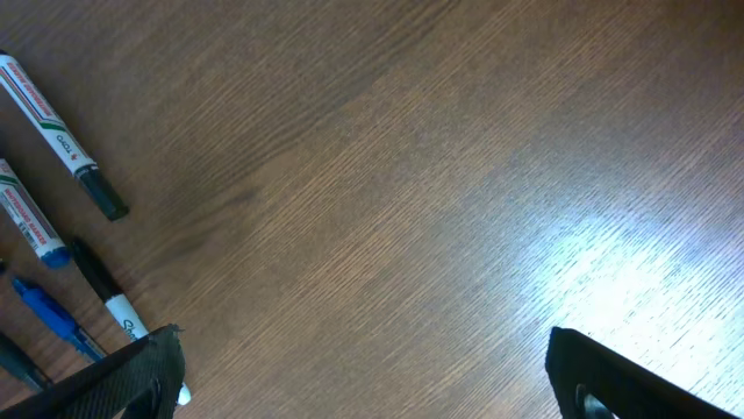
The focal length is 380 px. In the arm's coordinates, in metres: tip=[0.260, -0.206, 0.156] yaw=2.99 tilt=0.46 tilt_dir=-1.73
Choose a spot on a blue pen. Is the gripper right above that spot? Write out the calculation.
Blue pen: pixel (50, 312)
Going straight down, the gripper lands at: (368, 266)
Error right in the picture ≈ -0.214 m
Error up in the picture ≈ -0.033 m
Picture right, in the arm's axes = (cos(yaw), sin(yaw)) = (cos(2.99), sin(2.99)) = (-0.989, 0.151)
Picture up, in the arm's axes = (-sin(yaw), cos(yaw)) = (-0.151, -0.989)
Move = error right × picture right + error up × picture up = -0.214 × (-0.989, 0.151) + (-0.033) × (-0.151, -0.989) = (0.217, 0.000) m
New position = tip + move = (0.260, -0.206) + (0.217, 0.000) = (0.477, -0.206) m
Length of the move = √(0.217² + 0.000²) = 0.217 m
Lined up (within 0.02 m)? 0.217 ≥ 0.02, so no
